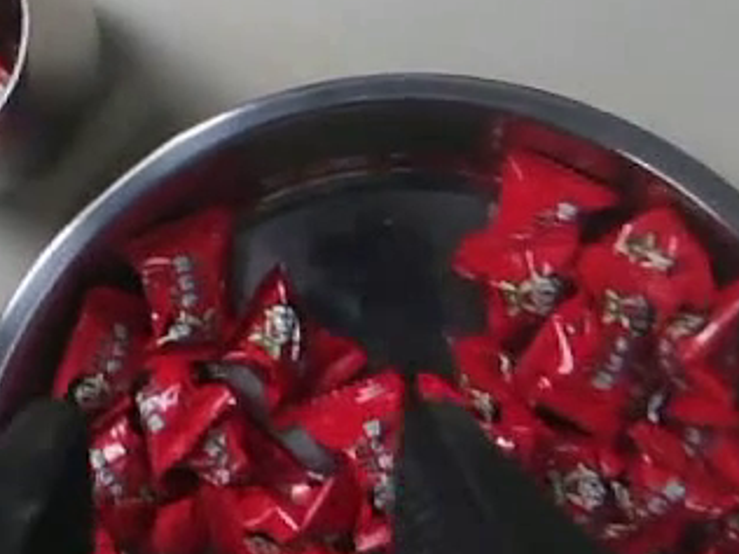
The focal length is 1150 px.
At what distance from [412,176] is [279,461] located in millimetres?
85

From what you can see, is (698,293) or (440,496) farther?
(698,293)

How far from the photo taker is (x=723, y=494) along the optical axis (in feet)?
0.993

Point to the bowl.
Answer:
(443, 97)

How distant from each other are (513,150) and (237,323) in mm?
85

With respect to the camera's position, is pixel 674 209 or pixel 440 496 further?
pixel 674 209

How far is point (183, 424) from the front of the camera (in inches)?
11.95

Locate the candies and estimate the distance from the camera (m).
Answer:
(583,340), 0.289 m

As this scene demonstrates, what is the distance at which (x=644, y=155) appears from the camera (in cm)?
28.1

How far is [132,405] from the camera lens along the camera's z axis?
0.308 metres

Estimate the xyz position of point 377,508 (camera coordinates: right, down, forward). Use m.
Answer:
(0.002, 0.059, 0.304)

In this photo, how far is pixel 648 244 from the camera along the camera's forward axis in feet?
0.965

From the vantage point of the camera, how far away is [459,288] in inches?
12.52

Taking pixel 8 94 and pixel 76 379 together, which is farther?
pixel 76 379

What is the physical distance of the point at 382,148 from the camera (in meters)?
0.304

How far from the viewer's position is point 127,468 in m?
0.305

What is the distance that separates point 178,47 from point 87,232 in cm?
6.8

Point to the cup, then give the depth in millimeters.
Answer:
[50, 38], 261 millimeters

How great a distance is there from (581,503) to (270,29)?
0.150 metres

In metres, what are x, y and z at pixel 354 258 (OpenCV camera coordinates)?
(-0.004, -0.005, 0.318)
